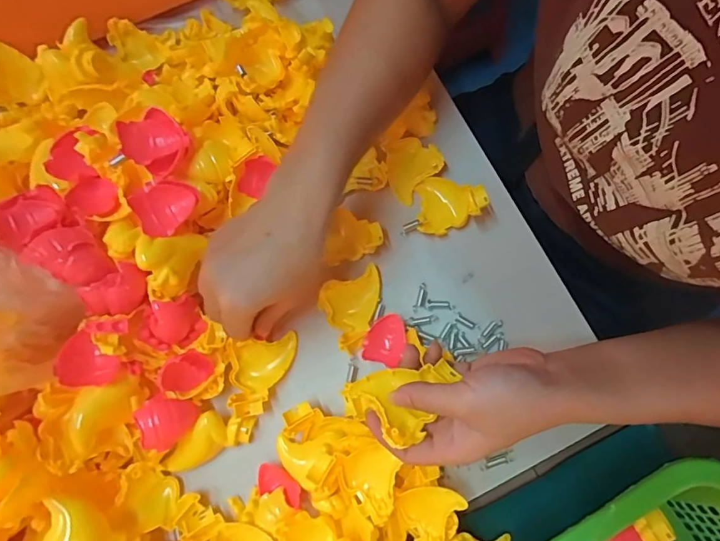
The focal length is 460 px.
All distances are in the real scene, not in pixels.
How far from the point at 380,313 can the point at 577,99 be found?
0.756 ft

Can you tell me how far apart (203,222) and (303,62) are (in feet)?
0.54

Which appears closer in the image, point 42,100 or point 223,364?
point 223,364

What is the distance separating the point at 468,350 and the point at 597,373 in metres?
0.12

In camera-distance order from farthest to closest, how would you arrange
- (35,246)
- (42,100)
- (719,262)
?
1. (42,100)
2. (35,246)
3. (719,262)

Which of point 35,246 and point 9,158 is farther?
point 9,158

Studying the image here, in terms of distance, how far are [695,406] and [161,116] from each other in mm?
450

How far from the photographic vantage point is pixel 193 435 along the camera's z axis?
0.39 m

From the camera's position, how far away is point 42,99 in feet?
1.58

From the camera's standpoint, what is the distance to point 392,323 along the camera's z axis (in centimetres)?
39.8

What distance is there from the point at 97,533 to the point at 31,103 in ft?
1.30

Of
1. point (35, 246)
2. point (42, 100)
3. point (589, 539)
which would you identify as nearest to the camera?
point (589, 539)

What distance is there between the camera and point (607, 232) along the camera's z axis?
1.063 feet

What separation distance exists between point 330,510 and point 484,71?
1.686ft

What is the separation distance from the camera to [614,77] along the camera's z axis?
265mm

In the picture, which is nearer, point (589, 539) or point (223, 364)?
point (589, 539)

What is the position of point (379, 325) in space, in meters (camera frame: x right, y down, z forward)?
(0.018, 0.048, 0.398)

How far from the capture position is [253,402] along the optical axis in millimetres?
399

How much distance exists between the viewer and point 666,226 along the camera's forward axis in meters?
0.27

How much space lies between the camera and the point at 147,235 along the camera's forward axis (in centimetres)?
36.8

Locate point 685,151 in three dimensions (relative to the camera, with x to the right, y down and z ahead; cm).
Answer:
(18.8, -6.9, 24.5)

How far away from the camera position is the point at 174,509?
38.8cm

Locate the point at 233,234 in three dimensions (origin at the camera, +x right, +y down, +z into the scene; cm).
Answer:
(-8.5, -2.4, 32.3)
